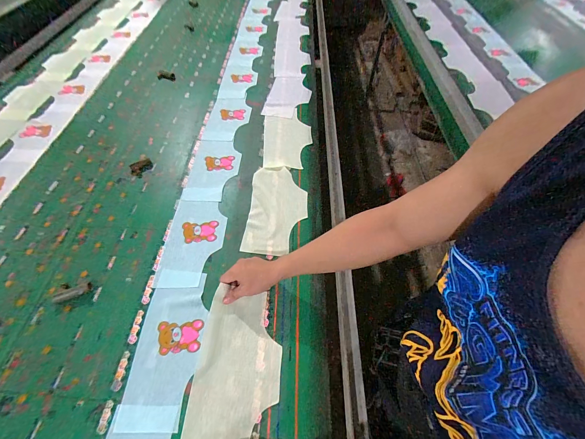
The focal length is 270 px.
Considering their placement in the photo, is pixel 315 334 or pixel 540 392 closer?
pixel 540 392

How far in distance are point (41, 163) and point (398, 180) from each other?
6.016 ft

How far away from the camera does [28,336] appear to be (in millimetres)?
523

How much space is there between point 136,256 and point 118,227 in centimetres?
10.0

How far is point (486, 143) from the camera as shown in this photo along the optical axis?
26.5 cm

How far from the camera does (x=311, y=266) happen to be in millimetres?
503

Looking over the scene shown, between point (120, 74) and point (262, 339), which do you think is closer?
point (262, 339)

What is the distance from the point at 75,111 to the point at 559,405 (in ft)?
4.184

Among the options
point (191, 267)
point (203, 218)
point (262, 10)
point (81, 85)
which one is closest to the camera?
point (191, 267)

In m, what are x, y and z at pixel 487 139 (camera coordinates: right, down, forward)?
(0.191, -0.079, 0.266)

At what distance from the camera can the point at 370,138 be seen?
236.7cm

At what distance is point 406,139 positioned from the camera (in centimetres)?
206.6

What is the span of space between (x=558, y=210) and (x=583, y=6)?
6.905 feet

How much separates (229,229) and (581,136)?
0.602m

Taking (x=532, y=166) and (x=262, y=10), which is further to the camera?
(x=262, y=10)

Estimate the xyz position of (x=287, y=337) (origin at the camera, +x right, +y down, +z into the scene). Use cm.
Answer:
(-1.0, 23.1, 53.4)

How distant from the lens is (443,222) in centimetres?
33.8

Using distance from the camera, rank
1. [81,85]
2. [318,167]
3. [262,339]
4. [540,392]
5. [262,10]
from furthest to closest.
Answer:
[262,10]
[81,85]
[318,167]
[262,339]
[540,392]

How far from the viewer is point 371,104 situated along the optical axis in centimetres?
253.5

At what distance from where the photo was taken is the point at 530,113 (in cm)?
23.1

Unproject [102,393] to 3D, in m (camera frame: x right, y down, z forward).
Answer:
(-0.334, 0.305, 0.476)

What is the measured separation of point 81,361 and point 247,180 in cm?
52.2

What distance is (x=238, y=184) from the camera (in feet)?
2.437
